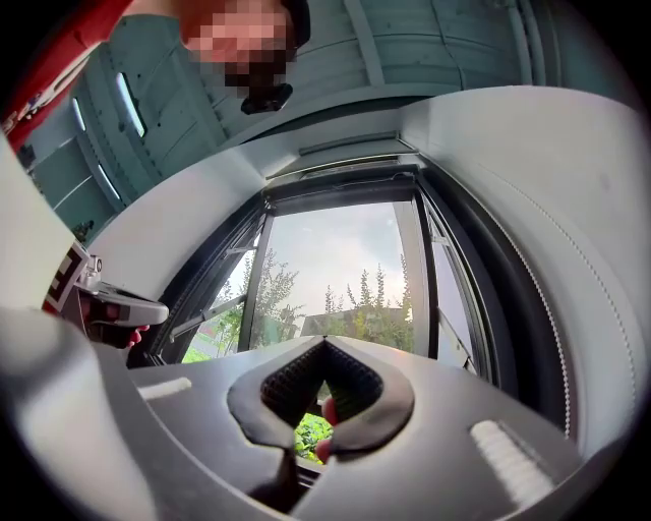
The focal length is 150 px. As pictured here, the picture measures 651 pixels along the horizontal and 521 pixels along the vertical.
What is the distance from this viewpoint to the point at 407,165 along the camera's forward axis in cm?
48.3

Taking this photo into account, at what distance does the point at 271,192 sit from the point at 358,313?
651mm

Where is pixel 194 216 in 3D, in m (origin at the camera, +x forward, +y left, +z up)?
(0.414, 0.422, 0.147)

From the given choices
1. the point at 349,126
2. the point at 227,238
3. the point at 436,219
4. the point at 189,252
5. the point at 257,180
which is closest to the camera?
the point at 436,219

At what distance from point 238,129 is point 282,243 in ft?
5.577

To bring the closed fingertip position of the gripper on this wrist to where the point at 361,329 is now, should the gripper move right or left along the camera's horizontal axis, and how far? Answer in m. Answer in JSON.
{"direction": "right", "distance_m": 0.127}

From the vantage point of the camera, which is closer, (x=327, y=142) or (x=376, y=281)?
(x=376, y=281)

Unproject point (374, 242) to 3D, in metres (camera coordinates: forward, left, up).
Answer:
(0.542, -0.186, 0.066)

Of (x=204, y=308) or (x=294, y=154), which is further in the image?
(x=294, y=154)

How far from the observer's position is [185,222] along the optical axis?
1.262 feet

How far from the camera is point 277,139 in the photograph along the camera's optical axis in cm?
79.5

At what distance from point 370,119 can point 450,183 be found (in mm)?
933

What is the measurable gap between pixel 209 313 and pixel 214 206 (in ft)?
1.254

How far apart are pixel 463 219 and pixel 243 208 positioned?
29.21 inches

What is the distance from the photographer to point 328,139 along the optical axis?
100.1 centimetres

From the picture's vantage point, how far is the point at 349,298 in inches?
19.75

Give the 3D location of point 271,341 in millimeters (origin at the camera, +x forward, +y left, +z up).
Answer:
(536, 199, -307)

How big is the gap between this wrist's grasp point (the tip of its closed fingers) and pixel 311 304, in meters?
0.442

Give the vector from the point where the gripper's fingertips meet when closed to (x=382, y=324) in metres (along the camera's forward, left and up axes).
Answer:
(0.332, -0.190, -0.141)

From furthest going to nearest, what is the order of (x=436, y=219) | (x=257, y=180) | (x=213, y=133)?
(x=213, y=133) > (x=257, y=180) > (x=436, y=219)

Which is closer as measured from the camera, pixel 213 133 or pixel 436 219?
pixel 436 219

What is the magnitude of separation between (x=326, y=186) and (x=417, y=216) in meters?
0.364

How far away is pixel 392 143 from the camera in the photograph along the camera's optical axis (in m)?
0.757

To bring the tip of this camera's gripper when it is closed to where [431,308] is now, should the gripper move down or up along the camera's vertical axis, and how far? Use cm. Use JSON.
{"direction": "down", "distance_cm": 7.9}

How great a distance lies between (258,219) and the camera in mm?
684

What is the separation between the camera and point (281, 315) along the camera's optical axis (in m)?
0.557

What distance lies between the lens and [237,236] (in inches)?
22.00
